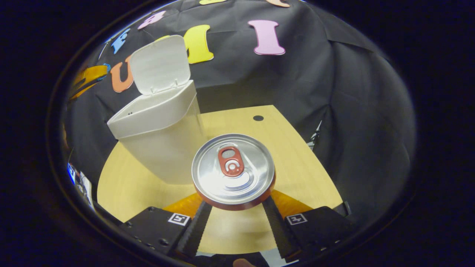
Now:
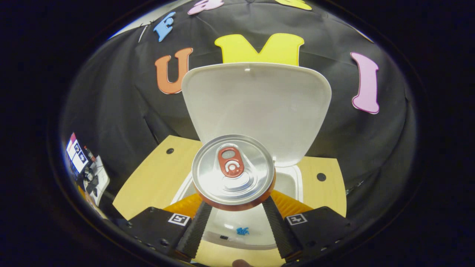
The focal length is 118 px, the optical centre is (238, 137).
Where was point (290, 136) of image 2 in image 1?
[172, 62]
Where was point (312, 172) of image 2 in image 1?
[248, 117]
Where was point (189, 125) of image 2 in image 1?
hidden
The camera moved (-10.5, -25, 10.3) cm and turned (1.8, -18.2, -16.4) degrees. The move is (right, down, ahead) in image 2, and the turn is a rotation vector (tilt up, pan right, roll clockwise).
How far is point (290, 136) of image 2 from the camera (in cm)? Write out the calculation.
Same point in image 1: (172, 62)
Lens distortion: too large to triangulate
Depth by eye ≈ 15.6 cm
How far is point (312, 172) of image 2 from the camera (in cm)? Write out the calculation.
Same point in image 1: (248, 117)
Lens distortion: too large to triangulate
Depth by eye ≈ 46.1 cm
